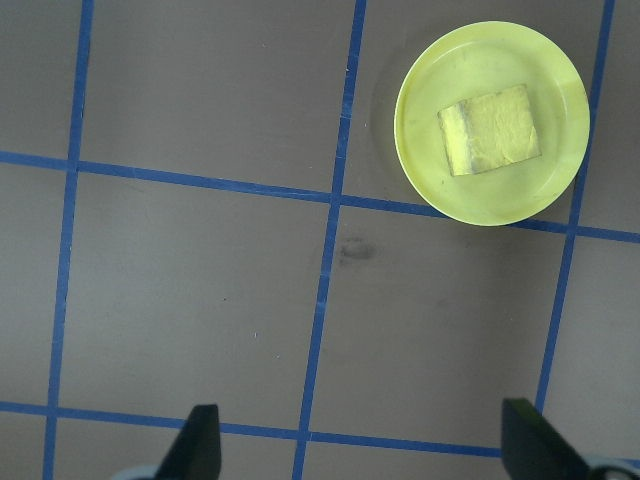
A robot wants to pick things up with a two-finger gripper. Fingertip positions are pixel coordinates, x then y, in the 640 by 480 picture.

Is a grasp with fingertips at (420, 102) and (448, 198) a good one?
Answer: No

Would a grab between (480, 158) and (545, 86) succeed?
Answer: No

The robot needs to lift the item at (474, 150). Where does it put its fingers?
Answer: [[474, 82], [493, 183]]

